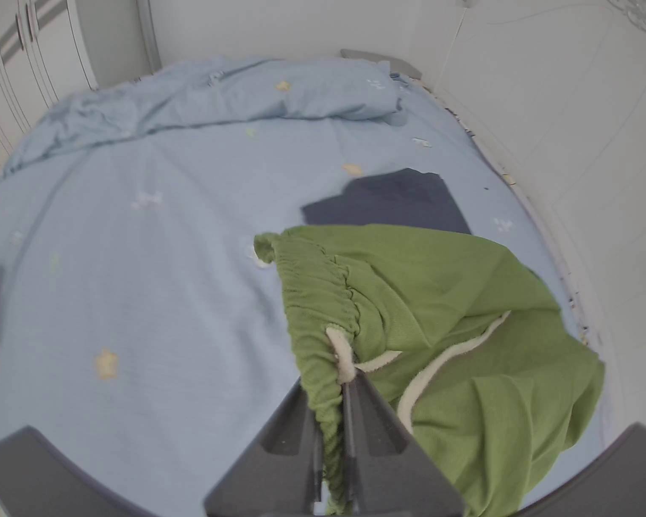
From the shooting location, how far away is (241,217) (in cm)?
28.1

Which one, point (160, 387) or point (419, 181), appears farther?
point (419, 181)

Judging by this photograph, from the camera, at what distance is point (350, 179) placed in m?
0.337

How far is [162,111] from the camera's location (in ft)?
1.214

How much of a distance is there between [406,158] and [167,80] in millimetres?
654

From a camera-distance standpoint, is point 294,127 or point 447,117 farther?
point 447,117

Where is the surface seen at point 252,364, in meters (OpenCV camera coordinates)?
(-0.069, 0.103, 0.197)

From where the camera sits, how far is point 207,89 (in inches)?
15.53

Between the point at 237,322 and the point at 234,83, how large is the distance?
0.524 m

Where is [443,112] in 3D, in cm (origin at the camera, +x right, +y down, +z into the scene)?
(37.7, -45.8, 55.5)

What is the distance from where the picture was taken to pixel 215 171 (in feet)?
1.062

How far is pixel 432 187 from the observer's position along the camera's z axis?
1.077 feet

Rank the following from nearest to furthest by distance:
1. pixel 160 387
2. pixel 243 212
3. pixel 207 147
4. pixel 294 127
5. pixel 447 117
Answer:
pixel 160 387, pixel 243 212, pixel 207 147, pixel 294 127, pixel 447 117

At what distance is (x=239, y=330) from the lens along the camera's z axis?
21.1 centimetres

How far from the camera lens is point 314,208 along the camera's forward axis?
290 millimetres

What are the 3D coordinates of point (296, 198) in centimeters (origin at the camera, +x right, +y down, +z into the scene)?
(-3.7, -8.5, 30.6)

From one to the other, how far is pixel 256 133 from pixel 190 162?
0.464 feet

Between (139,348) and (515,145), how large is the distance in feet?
2.737

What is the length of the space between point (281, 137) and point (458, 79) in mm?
706

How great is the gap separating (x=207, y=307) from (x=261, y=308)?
61 mm

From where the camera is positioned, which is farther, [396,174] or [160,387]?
[396,174]

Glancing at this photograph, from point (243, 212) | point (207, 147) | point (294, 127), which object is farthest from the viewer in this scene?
point (294, 127)

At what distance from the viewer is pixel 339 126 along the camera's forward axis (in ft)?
1.416
